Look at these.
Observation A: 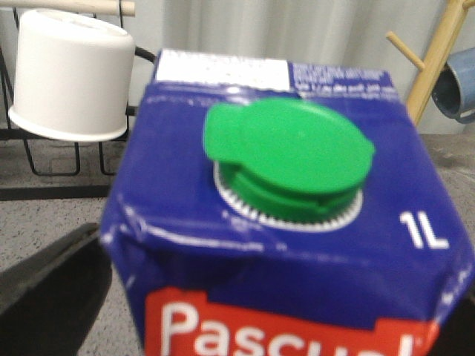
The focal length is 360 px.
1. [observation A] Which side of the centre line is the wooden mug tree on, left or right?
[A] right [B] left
[A] right
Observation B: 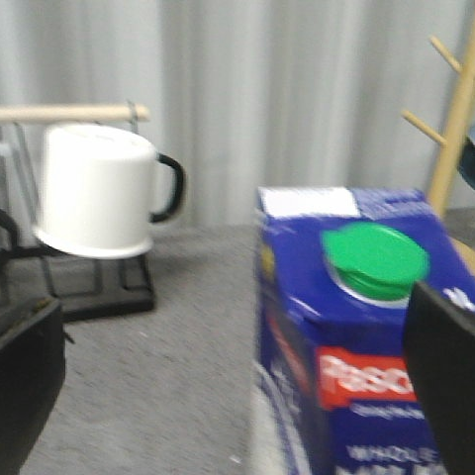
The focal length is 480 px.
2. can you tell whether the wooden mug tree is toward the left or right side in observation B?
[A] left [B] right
[B] right
